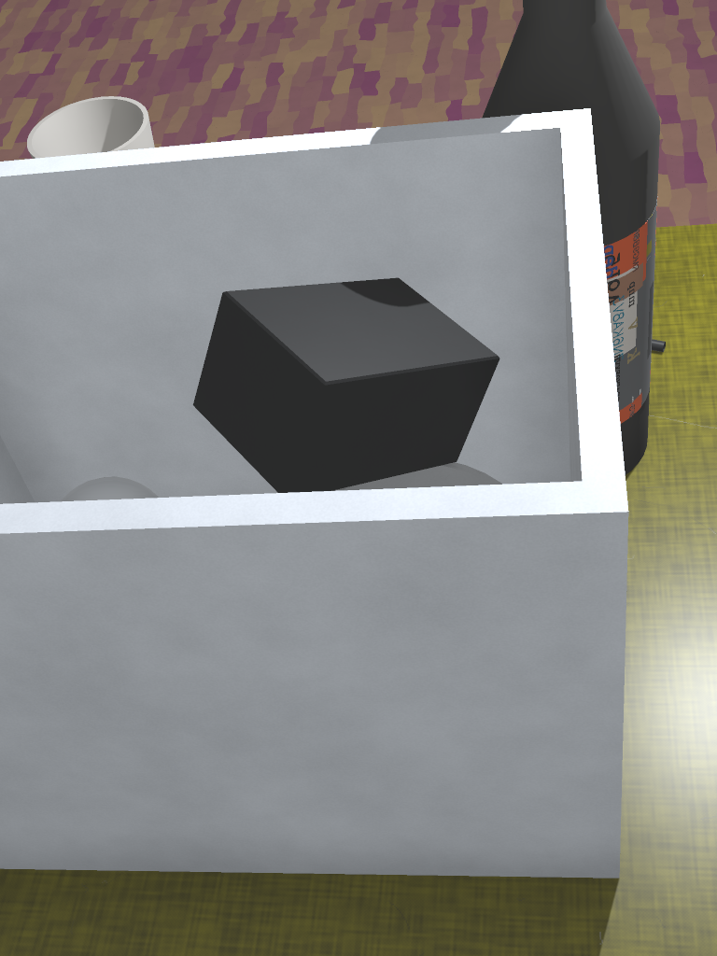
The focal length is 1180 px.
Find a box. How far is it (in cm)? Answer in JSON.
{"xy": [341, 382], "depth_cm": 38.3}
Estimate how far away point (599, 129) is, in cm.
46.5
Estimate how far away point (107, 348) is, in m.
0.537
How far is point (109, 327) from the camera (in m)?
0.527
